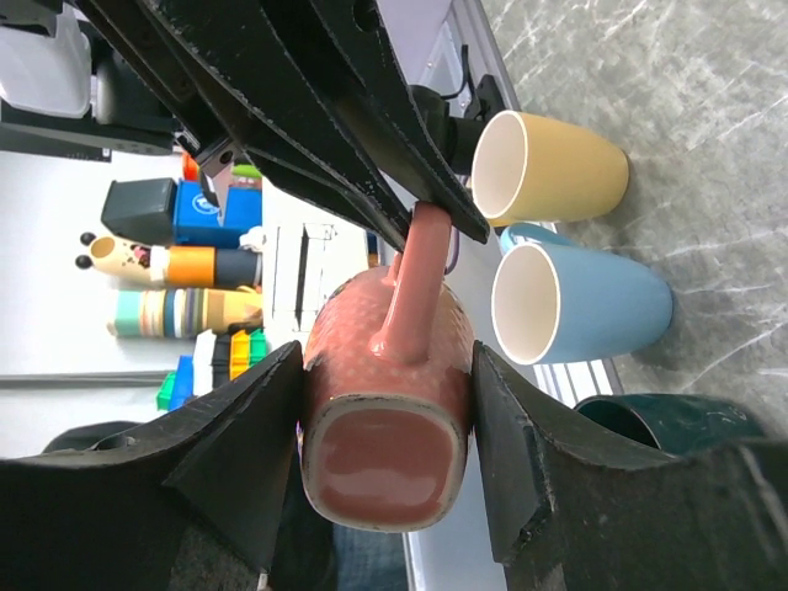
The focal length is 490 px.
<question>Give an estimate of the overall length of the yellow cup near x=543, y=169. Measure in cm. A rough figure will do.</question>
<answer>It's about 12 centimeters long.</answer>
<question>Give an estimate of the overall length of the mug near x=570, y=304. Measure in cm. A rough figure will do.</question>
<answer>It's about 12 centimeters long.</answer>
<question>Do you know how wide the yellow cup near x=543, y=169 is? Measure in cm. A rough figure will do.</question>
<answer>Approximately 7 centimeters.</answer>
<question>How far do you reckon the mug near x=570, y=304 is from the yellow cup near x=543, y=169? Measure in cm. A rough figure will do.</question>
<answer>About 10 centimeters apart.</answer>
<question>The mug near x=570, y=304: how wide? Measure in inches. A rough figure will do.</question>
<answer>Close to 3 inches.</answer>
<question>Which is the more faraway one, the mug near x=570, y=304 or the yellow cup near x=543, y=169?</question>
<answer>The yellow cup is the farther one.</answer>
